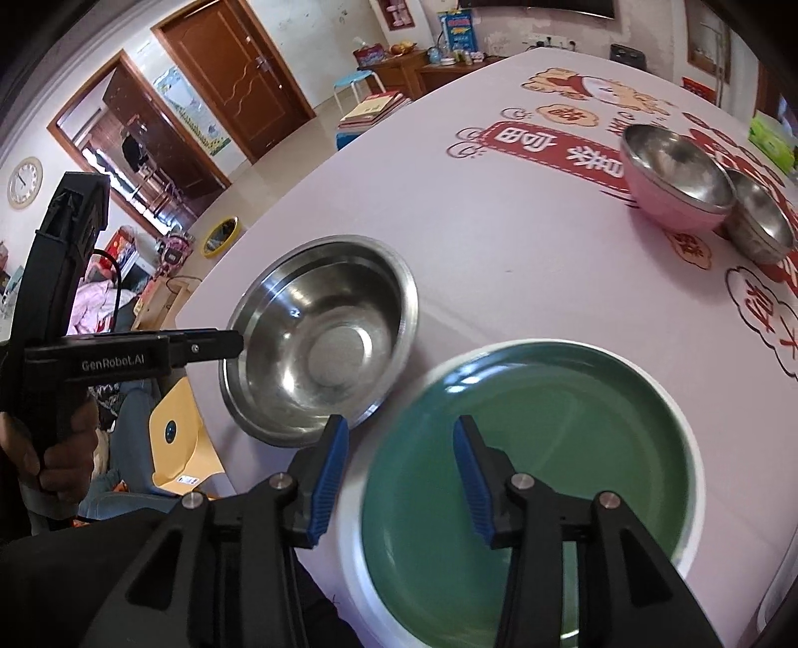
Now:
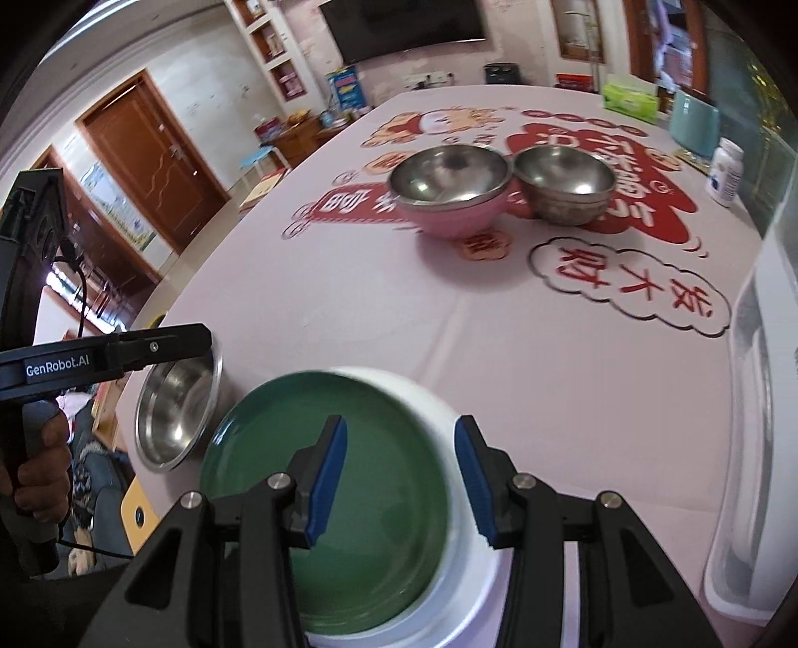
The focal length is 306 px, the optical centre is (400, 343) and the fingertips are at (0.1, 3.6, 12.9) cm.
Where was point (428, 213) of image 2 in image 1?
[676, 200]
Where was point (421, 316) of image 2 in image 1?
[649, 305]
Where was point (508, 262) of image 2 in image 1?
[712, 276]
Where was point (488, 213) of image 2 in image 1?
[715, 223]
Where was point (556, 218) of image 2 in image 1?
[746, 249]
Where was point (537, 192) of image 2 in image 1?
[746, 220]
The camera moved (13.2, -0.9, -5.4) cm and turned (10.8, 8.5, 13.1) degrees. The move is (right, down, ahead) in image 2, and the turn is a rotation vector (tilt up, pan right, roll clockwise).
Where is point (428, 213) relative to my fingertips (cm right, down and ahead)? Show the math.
In image 1: (676, 200)
Lens distortion: too large to triangulate
Depth by eye: about 23.9 cm
Right of the camera: about 2.3 cm
Down from the camera: about -10.9 cm
Offset = (right, down, depth) - fingertips = (2.3, -10.9, 23.9) - (0.1, 3.6, 12.9) = (2.2, -14.5, 11.0) cm
If I closed now, would that point be between the fingertips? no
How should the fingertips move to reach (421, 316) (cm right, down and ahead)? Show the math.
In image 1: (649, 305)
Lens distortion: too large to triangulate
Depth by eye: about 25.4 cm
Right of the camera = (x - centre x) * depth / focal length = (421 - 400) * 25.4 / 306 = 1.7 cm
Down from the camera = (y - centre y) * depth / focal length = (316 - 343) * 25.4 / 306 = -2.2 cm
Offset = (right, down, depth) - fingertips = (1.7, -2.2, 25.4) - (0.1, 3.6, 12.9) = (1.6, -5.8, 12.5) cm
If I closed now, would that point be between the fingertips? no
